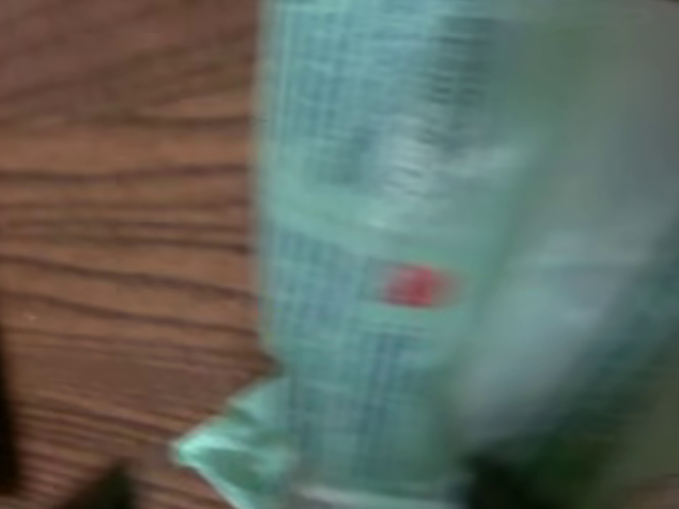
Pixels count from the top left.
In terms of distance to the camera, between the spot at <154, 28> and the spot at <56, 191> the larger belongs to the spot at <56, 191>.
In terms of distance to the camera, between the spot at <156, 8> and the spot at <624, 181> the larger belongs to the spot at <156, 8>.
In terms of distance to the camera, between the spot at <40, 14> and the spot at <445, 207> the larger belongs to the spot at <40, 14>.
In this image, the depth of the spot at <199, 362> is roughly 6 inches.
